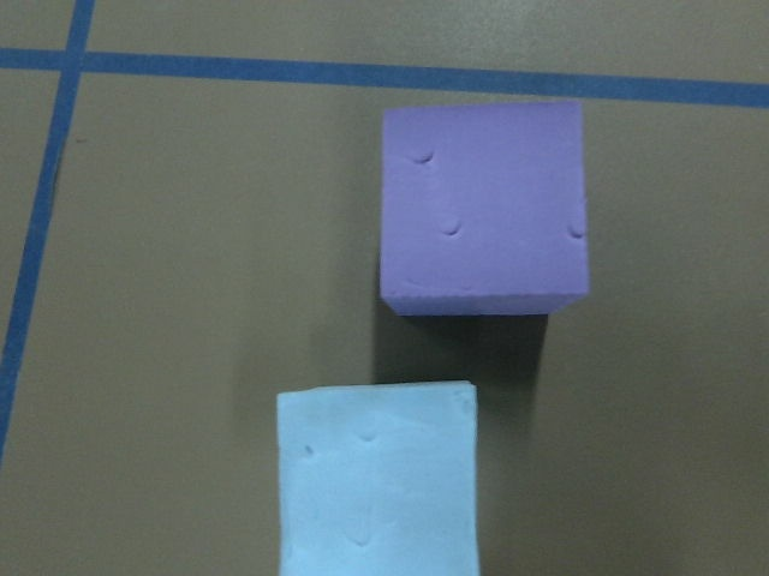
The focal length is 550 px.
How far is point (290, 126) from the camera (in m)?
0.241
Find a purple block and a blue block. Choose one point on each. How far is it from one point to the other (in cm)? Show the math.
Purple block: at (483, 204), depth ≈ 16.7 cm
Blue block: at (379, 480), depth ≈ 16.2 cm
Difference across the image ≈ 8.7 cm
Depth difference = 16.7 - 16.2 = 0.5 cm
Total distance = sqrt(difference across the image^2 + depth difference^2) = sqrt(8.7^2 + 0.5^2) = 8.7 cm
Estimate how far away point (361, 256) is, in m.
0.229
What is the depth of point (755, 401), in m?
0.207
